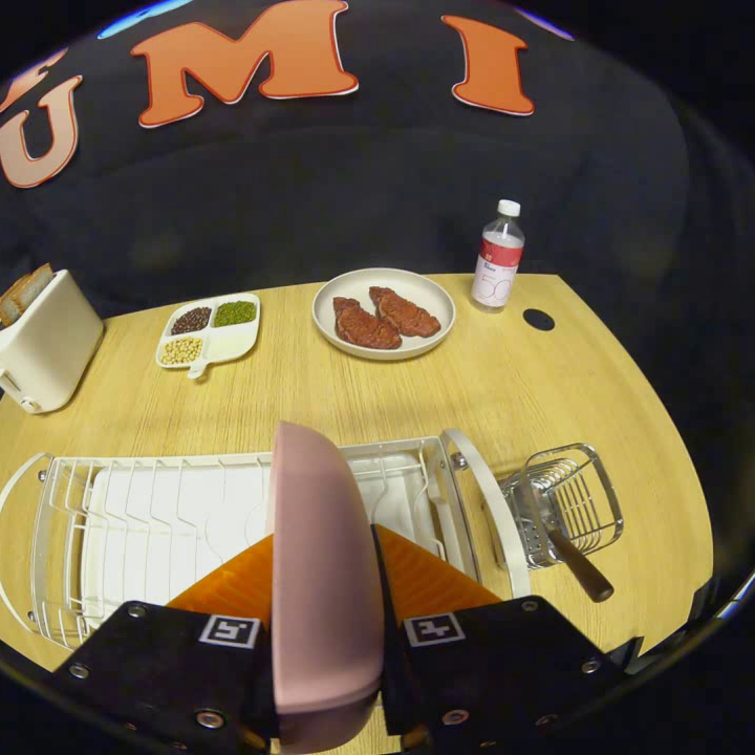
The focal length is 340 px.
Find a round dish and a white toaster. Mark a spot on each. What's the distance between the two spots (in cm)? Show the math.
Round dish: pixel (415, 286), depth ≈ 47.5 cm
White toaster: pixel (38, 337), depth ≈ 32.6 cm
Difference in the image plane ≈ 52.1 cm
Depth difference = 47.5 - 32.6 = 14.9 cm
Straight-line distance = √(difference in the image plane² + depth difference²) = √(52.1² + 14.9²) = 54.2 cm
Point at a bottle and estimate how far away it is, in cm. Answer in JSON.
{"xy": [503, 237], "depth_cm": 35.8}
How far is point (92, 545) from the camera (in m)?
0.258
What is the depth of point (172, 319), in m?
0.480
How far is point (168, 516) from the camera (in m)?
0.284
